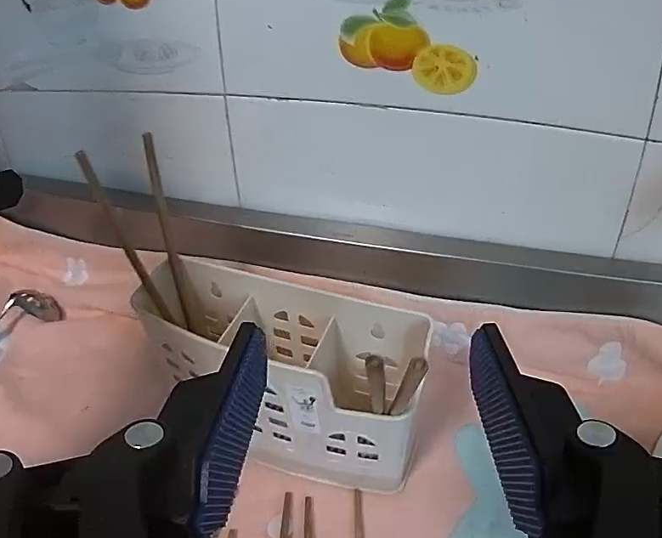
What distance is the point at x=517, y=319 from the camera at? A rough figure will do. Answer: Close to 0.41 m.
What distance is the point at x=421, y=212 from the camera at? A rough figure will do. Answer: Close to 0.42 m.
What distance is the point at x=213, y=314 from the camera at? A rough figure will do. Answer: Close to 0.39 m.
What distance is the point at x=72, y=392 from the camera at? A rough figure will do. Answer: Close to 0.44 m.
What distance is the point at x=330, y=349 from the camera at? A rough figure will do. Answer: Close to 0.35 m.
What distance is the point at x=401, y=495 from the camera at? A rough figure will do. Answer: Close to 0.37 m.
